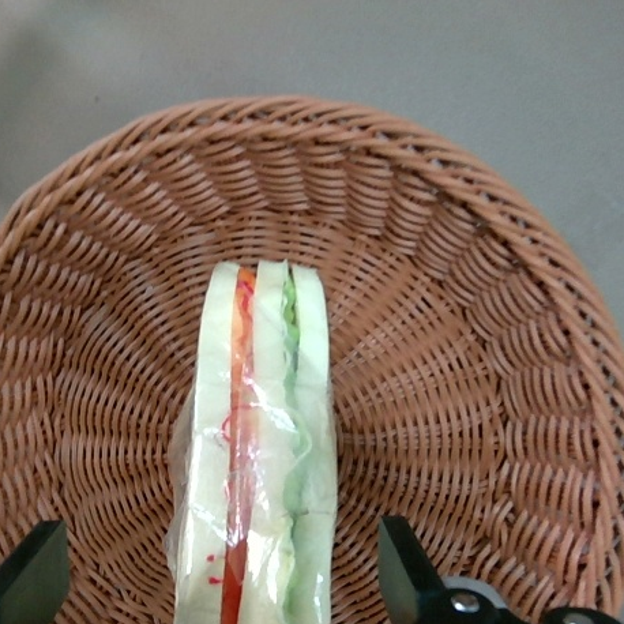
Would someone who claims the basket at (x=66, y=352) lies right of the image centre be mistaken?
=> Yes
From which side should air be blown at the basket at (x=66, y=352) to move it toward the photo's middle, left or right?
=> Left
